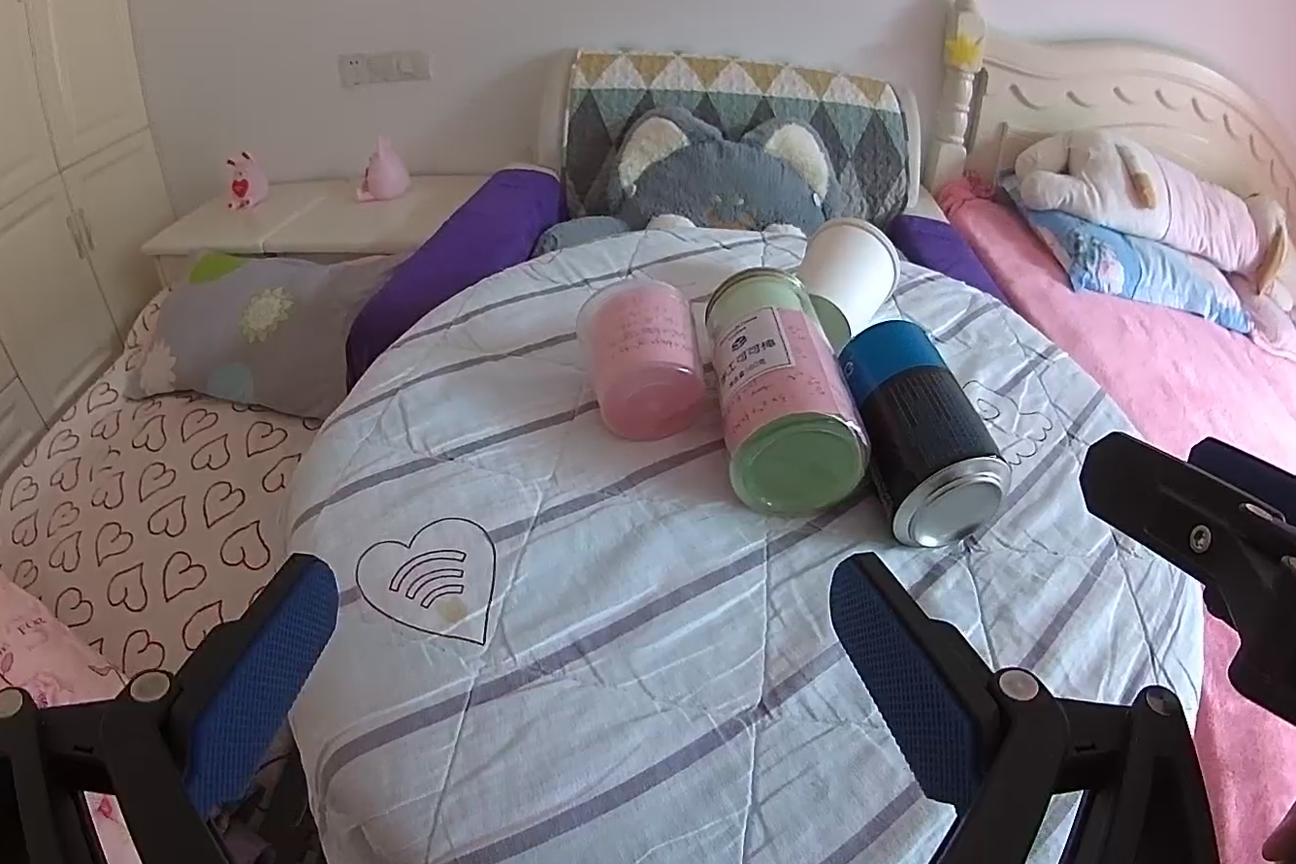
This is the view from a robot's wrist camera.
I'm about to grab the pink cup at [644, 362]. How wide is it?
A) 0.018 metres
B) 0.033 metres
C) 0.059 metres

C) 0.059 metres

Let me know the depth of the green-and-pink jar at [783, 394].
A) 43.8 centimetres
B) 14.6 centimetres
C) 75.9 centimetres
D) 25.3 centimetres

D) 25.3 centimetres

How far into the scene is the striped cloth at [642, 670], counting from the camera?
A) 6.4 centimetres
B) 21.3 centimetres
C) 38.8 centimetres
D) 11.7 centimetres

B) 21.3 centimetres

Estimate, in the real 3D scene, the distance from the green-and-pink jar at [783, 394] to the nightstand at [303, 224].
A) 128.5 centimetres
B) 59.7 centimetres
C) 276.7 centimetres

A) 128.5 centimetres

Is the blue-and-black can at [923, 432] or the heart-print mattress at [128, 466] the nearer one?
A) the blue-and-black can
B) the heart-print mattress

A) the blue-and-black can

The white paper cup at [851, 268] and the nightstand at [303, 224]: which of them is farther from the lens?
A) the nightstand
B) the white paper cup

A) the nightstand

